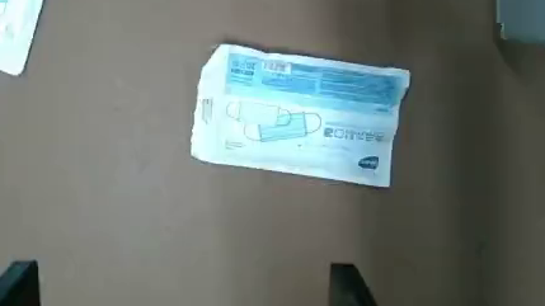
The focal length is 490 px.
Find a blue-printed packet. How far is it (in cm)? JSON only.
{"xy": [305, 116], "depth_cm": 58.2}
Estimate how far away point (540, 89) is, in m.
0.575
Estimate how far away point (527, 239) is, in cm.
60.8
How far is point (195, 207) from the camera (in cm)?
62.6
